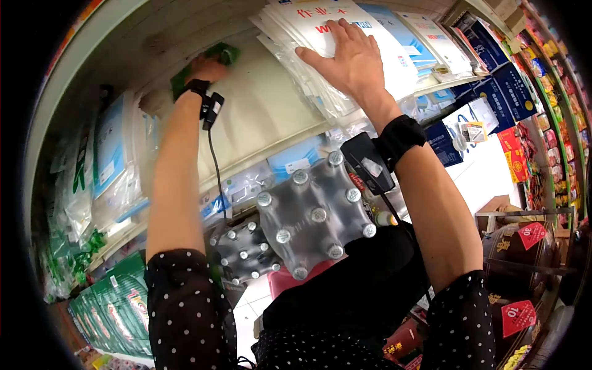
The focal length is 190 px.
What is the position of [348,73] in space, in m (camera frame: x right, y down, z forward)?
(0.041, -0.139, 0.200)

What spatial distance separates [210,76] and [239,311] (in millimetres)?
947

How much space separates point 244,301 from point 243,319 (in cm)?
10.5

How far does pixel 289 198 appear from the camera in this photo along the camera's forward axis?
0.368m

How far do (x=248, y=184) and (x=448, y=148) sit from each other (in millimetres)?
724

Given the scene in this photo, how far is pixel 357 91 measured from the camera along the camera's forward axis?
0.203m

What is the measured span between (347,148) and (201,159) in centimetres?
28.3

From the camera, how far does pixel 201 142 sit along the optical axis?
326mm

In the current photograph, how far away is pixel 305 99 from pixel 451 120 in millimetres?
576

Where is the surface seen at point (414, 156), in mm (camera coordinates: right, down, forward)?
(99, -31, 169)

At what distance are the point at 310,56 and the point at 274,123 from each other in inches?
6.86

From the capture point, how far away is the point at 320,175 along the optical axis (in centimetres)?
34.7

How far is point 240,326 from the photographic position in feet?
2.297

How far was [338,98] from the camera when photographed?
0.779 feet

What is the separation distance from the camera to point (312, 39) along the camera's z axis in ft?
0.707

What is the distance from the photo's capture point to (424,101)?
72.6cm

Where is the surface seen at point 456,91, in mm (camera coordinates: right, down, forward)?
(873, -592, 815)

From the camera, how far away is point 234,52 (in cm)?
33.4
